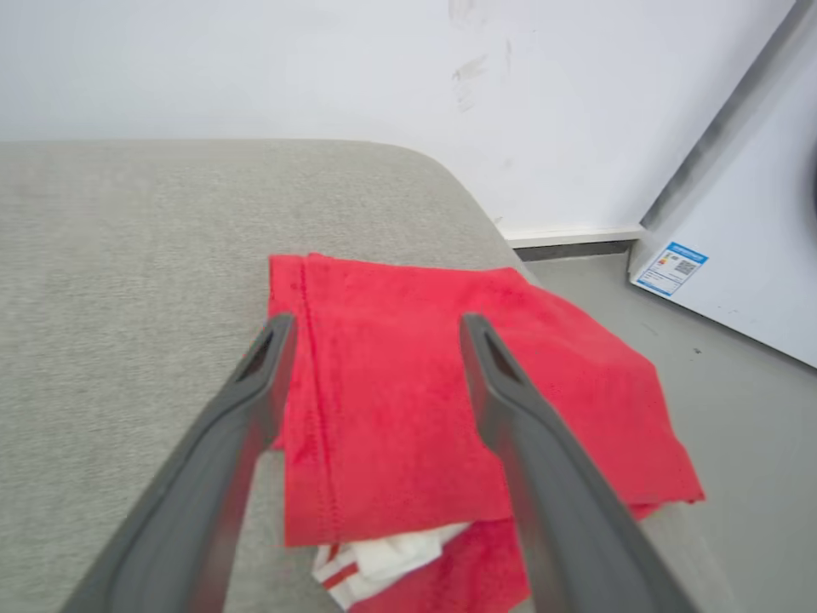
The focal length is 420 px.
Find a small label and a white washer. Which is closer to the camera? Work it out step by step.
Small label: pixel (671, 266), depth ≈ 80.3 cm
White washer: pixel (807, 254), depth ≈ 67.8 cm
Compare the depths: 67.8 < 80.3
Closer to the camera: white washer
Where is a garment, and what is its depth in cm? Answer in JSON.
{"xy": [407, 401], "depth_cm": 19.4}
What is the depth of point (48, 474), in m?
0.162
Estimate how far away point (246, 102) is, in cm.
51.0
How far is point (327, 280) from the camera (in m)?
0.237
